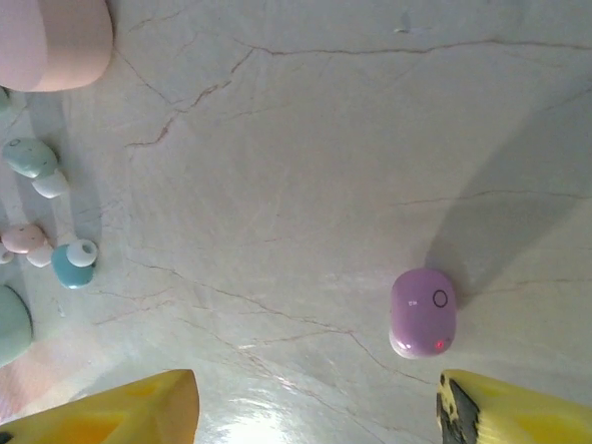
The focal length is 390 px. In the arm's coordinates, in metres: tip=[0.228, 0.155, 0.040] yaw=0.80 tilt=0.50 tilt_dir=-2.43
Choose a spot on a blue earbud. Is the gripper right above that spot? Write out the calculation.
Blue earbud: pixel (73, 263)
Going straight down, the gripper lands at: (368, 319)
Offset right in the picture ≈ -0.136 m
Offset up in the picture ≈ -0.008 m (as if seen from straight overhead; perspective puts the point's pixel above the landing spot)
Picture right, in the arm's axes = (cos(yaw), sin(yaw)) = (cos(0.80), sin(0.80)) = (0.697, 0.717)
Picture up, in the arm's axes = (-sin(yaw), cos(yaw)) = (-0.717, 0.697)
Move = offset right × picture right + offset up × picture up = -0.136 × (0.697, 0.717) + (-0.008) × (-0.717, 0.697) = (-0.089, -0.103) m
New position = tip + move = (0.228, 0.155) + (-0.089, -0.103) = (0.139, 0.052) m
Length of the move = √((-0.089)² + (-0.103)²) = 0.136 m
Lined up (within 0.02 m)? 0.136 ≥ 0.02, so no
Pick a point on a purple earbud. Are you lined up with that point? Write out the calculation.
Purple earbud: pixel (424, 313)
Going straight down, the gripper lands at: (368, 319)
Offset right in the picture ≈ 0.019 m
Offset up in the picture ≈ 0.015 m
Picture right, in the arm's axes = (cos(yaw), sin(yaw)) = (cos(0.80), sin(0.80)) = (0.697, 0.717)
Picture up, in the arm's axes = (-sin(yaw), cos(yaw)) = (-0.717, 0.697)
Move = offset right × picture right + offset up × picture up = 0.019 × (0.697, 0.717) + 0.015 × (-0.717, 0.697) = (0.002, 0.024) m
New position = tip + move = (0.228, 0.155) + (0.002, 0.024) = (0.230, 0.179) m
Length of the move = √(0.002² + 0.024²) = 0.024 m
Lined up (within 0.02 m)? 0.024 ≥ 0.02, so no
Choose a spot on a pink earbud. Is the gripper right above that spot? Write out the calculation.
Pink earbud: pixel (25, 239)
Going straight down, the gripper lands at: (368, 319)
Offset right in the picture ≈ -0.176 m
Offset up in the picture ≈ -0.005 m (as if seen from straight overhead; perspective puts the point's pixel above the landing spot)
Picture right, in the arm's axes = (cos(yaw), sin(yaw)) = (cos(0.80), sin(0.80)) = (0.697, 0.717)
Picture up, in the arm's axes = (-sin(yaw), cos(yaw)) = (-0.717, 0.697)
Move = offset right × picture right + offset up × picture up = -0.176 × (0.697, 0.717) + (-0.005) × (-0.717, 0.697) = (-0.119, -0.130) m
New position = tip + move = (0.228, 0.155) + (-0.119, -0.130) = (0.109, 0.025) m
Length of the move = √((-0.119)² + (-0.130)²) = 0.176 m
Lined up (within 0.02 m)? 0.176 ≥ 0.02, so no
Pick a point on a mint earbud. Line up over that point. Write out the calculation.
Mint earbud: pixel (33, 160)
Going straight down, the gripper lands at: (368, 319)
Offset right in the picture ≈ -0.143 m
Offset up in the picture ≈ 0.037 m
Picture right, in the arm's axes = (cos(yaw), sin(yaw)) = (cos(0.80), sin(0.80)) = (0.697, 0.717)
Picture up, in the arm's axes = (-sin(yaw), cos(yaw)) = (-0.717, 0.697)
Move = offset right × picture right + offset up × picture up = -0.143 × (0.697, 0.717) + 0.037 × (-0.717, 0.697) = (-0.126, -0.077) m
New position = tip + move = (0.228, 0.155) + (-0.126, -0.077) = (0.102, 0.078) m
Length of the move = √((-0.126)² + (-0.077)²) = 0.148 m
Lined up before the move (within 0.02 m)? 0.148 ≥ 0.02, so no
